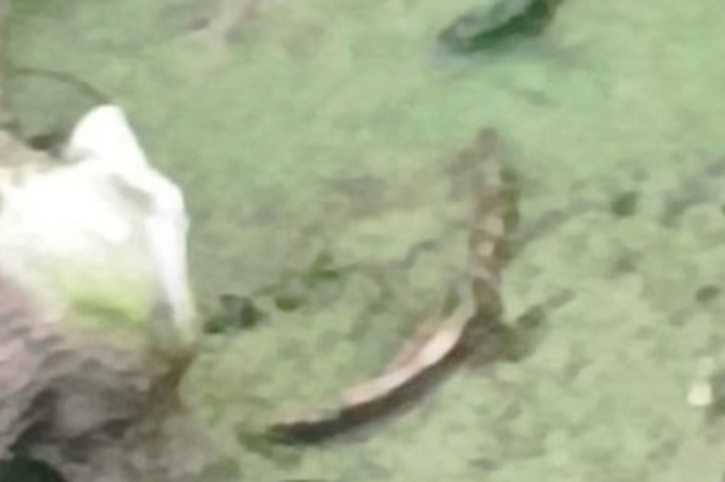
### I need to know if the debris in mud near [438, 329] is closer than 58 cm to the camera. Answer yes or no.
no

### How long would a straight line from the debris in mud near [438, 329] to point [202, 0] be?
23.4 cm

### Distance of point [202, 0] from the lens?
133.9 cm

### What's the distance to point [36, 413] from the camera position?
108.0 cm

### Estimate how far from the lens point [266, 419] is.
113.9 cm

